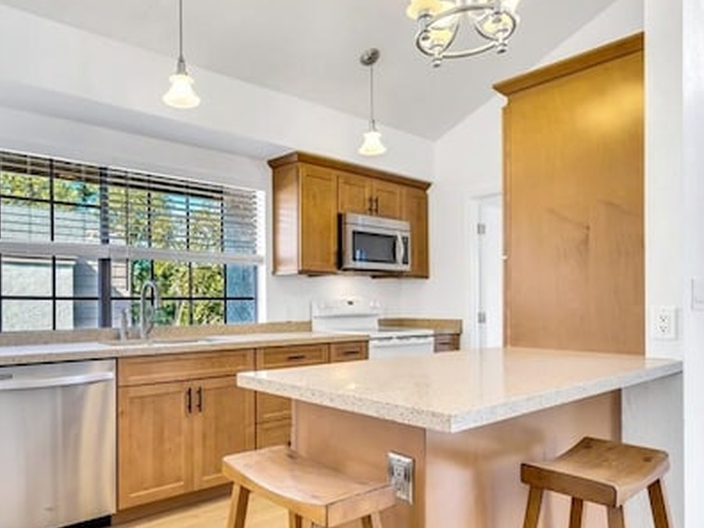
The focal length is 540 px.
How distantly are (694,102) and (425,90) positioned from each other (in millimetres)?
2396

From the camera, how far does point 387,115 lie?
4578 millimetres

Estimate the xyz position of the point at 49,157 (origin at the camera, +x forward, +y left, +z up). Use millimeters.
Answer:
(3035, 1791, 626)

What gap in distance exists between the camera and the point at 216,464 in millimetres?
2960

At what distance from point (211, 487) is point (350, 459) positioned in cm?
182

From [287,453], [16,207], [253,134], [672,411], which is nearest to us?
[287,453]

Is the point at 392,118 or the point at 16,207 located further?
the point at 392,118

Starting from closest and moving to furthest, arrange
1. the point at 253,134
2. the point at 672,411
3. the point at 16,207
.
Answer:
1. the point at 672,411
2. the point at 16,207
3. the point at 253,134

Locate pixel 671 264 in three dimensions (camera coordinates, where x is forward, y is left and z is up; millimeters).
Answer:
(2188, -1168, -13)

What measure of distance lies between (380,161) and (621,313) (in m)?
2.67

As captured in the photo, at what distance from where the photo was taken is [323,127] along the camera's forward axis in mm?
4145

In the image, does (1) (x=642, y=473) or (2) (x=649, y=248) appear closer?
(1) (x=642, y=473)

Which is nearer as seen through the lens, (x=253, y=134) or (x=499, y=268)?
(x=253, y=134)

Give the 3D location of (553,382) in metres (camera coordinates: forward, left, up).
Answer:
(1.57, -0.55, -0.33)

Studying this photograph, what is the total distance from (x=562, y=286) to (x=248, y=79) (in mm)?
2349

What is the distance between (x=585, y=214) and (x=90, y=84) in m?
2.54

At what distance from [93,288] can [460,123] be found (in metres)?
3.42

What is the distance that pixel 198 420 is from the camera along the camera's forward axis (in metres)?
2.92

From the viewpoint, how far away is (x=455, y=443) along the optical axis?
1.46m

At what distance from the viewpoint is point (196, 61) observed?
3.29 m

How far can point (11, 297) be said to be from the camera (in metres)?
2.86

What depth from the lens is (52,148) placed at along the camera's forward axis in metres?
3.01

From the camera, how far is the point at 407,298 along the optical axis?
5.31 meters
